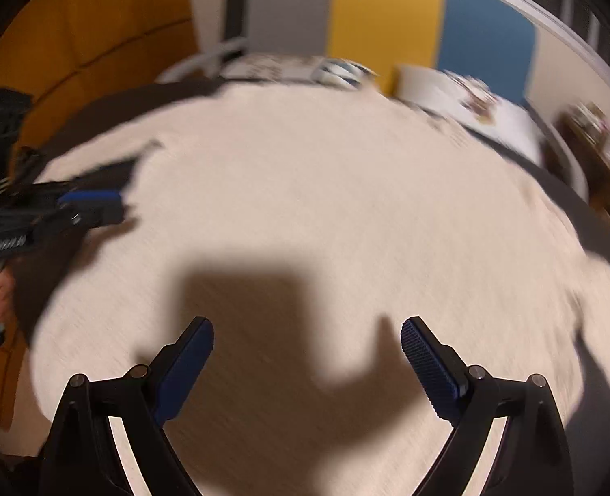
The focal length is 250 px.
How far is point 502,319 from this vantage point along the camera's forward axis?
12.6cm

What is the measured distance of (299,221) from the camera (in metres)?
0.168

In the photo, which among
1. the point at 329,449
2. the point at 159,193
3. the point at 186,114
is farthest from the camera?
the point at 186,114

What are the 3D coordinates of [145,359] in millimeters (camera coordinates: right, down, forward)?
(-95, 66, 115)

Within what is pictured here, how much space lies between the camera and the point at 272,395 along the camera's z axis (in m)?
0.109

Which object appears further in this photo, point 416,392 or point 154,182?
point 154,182

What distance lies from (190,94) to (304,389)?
497mm

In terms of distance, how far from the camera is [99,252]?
158 mm

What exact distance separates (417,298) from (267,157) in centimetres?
16.3

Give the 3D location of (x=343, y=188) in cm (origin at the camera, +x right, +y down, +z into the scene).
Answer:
(2.9, -4.5, 18.5)

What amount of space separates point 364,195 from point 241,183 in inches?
3.79

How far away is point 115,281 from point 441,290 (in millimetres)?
225

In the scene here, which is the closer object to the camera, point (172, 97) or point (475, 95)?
point (172, 97)

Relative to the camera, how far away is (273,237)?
161 mm

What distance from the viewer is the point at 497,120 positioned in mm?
476

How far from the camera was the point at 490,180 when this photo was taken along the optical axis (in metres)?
0.200

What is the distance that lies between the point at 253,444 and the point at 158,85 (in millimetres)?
713

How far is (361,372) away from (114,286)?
174 millimetres

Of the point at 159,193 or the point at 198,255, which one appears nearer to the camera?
the point at 198,255

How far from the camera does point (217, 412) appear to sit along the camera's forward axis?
10.3 centimetres

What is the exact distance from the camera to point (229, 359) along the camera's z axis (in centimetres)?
11.9

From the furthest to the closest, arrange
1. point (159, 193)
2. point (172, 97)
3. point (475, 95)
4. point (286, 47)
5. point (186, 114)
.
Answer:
point (286, 47), point (475, 95), point (172, 97), point (186, 114), point (159, 193)

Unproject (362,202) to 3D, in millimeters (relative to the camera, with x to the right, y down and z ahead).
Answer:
(42, -34, 178)
